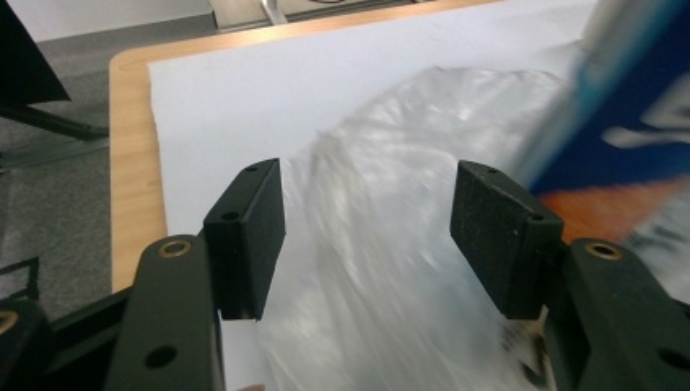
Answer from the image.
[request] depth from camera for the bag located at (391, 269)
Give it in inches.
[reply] 8.6 in.
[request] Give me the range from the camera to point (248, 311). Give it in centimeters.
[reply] 8.4 cm.
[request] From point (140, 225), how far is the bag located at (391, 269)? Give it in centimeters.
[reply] 18.2 cm.
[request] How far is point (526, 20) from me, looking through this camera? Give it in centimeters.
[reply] 42.5 cm.
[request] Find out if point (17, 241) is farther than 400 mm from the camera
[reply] Yes.
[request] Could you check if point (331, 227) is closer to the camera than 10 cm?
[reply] No.
